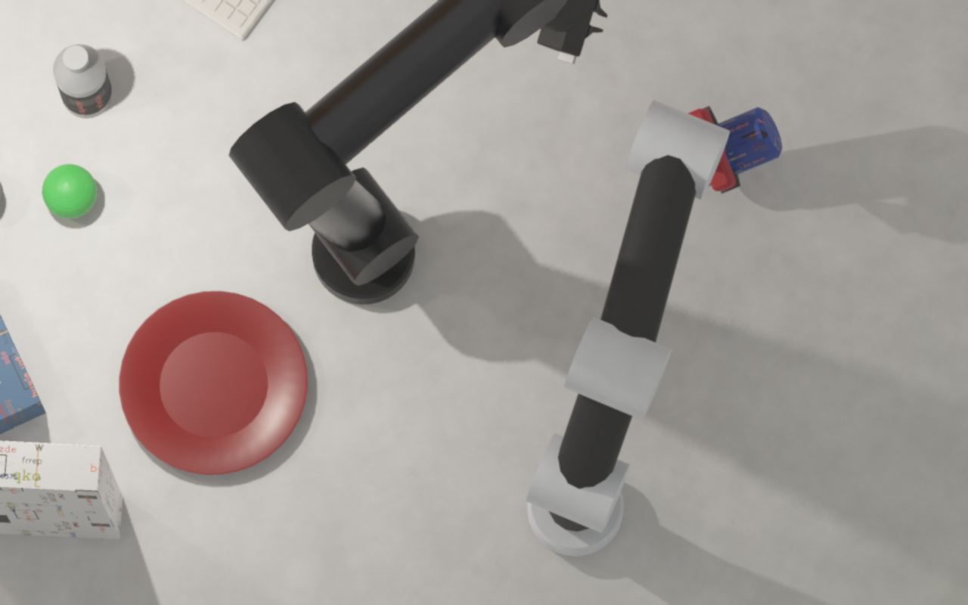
<question>What is the distance between the camera and the plate at (212, 383), in m?</question>
<answer>approximately 4.8 metres</answer>
<question>What is the distance between the camera and the ball at (69, 190), in m?</question>
<answer>approximately 4.8 metres</answer>
<question>What is the distance between the camera and the bottle at (82, 81), in m?</question>
<answer>approximately 4.8 metres</answer>
<question>What is the distance between the camera and the point at (480, 82), in m?</question>
<answer>approximately 4.9 metres</answer>
<question>What is the distance between the camera and the point at (13, 493), in m?</question>
<answer>approximately 4.6 metres</answer>
